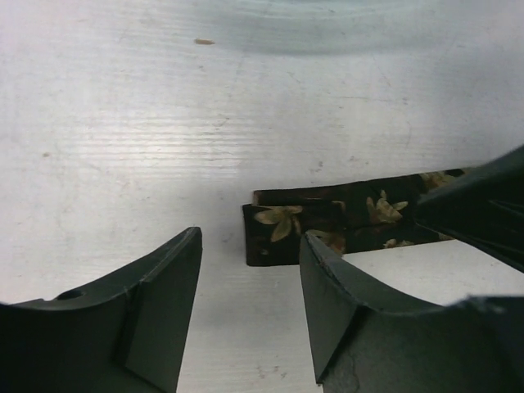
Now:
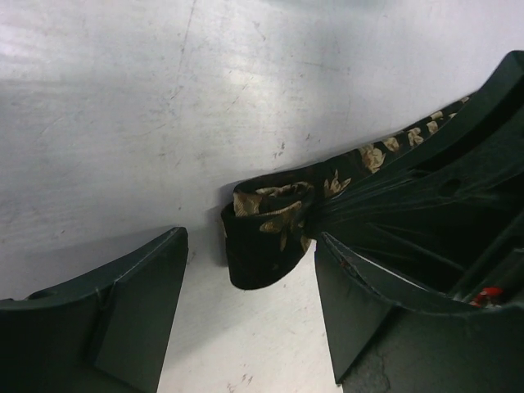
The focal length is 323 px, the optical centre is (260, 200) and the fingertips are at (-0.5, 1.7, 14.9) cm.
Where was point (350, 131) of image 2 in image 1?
[414, 156]
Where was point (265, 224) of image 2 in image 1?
[258, 214]
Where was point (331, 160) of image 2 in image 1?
[375, 180]
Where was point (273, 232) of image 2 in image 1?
[265, 222]
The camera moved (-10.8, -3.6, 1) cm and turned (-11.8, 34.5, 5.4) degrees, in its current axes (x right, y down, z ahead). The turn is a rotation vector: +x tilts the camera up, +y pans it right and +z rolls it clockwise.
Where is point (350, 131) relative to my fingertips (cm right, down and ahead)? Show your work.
In image 1: (414, 156)
Lens distortion: small
With the camera's turn undone = (414, 156) rotated by (11.8, -34.5, -5.4) degrees = (203, 85)
Shift in x = 203 - 350 = -147 px
Pixels from centre = 203 - 260 = -57 px
Depth = (focal length · move right - pixels from centre · move ahead) / shift = (323 · (-10.8) - (-57) · 1) / (-147) = (-3488.4 - (-57)) / (-147) = -3431.4 / (-147) = 23.3 cm
Right of the camera = (x - centre x) · depth / focal length = (350 - 260) · 23.3 / 323 = 6.5 cm
Down from the camera = (y - centre y) · depth / focal length = (131 - 200) · 23.3 / 323 = -5.0 cm
Offset = (right, down, depth) - fingertips = (6.5, -5.0, 23.3) - (-0.5, 1.7, 14.9) = (7.0, -6.7, 8.4) cm
If I closed now, would that point be between the fingertips? no
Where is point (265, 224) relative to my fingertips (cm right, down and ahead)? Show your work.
In image 1: (258, 214)
Lens distortion: small
With the camera's turn undone = (258, 214) rotated by (11.8, -34.5, -5.4) degrees = (31, 152)
Shift in x = 31 - 265 = -234 px
Pixels from centre = 31 - 260 = -229 px
Depth = (focal length · move right - pixels from centre · move ahead) / shift = (323 · (-10.8) - (-229) · 1) / (-234) = (-3488.4 - (-229)) / (-234) = -3259.4 / (-234) = 13.9 cm
Right of the camera = (x - centre x) · depth / focal length = (265 - 260) · 13.9 / 323 = 0.2 cm
Down from the camera = (y - centre y) · depth / focal length = (224 - 200) · 13.9 / 323 = 1.0 cm
Offset = (right, down, depth) - fingertips = (0.2, 1.0, 13.9) - (-0.5, 1.7, 14.9) = (0.7, -0.7, -1.0) cm
If I closed now, would that point be between the fingertips? maybe
